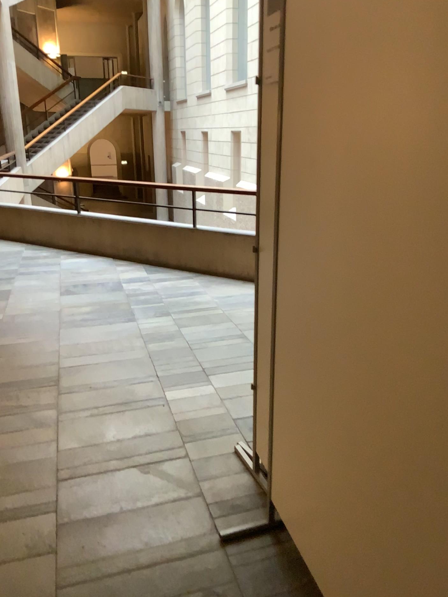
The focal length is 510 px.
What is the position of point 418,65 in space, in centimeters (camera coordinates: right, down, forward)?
(35, -42, 91)

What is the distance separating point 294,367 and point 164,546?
0.89 metres

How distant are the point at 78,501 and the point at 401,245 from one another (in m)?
1.78

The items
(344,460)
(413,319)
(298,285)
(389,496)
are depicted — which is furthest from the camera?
(298,285)

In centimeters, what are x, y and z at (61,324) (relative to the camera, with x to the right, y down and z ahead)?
(-132, 21, 412)

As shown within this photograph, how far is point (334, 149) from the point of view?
1.22m

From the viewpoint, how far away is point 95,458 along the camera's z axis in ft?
7.96

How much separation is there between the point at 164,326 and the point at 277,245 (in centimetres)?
247

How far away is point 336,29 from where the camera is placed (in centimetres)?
117

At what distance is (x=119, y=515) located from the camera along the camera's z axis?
2070 millimetres

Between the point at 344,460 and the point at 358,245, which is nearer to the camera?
the point at 358,245

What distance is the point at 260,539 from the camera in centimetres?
193

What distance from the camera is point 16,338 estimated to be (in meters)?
3.84

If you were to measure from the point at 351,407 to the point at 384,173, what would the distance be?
0.58m

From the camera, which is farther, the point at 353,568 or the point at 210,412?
the point at 210,412

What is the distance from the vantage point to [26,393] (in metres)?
3.03

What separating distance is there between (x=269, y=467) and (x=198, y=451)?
62 centimetres

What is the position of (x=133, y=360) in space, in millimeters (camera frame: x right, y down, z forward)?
(-620, 422, 3479)

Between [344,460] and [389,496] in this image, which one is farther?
[344,460]

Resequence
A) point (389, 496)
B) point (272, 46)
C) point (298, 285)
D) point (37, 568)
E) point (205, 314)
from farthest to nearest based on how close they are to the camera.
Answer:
point (205, 314), point (37, 568), point (272, 46), point (298, 285), point (389, 496)

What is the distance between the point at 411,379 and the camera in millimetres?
1012

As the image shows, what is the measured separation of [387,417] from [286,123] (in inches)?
35.4

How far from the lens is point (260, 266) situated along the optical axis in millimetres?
1943
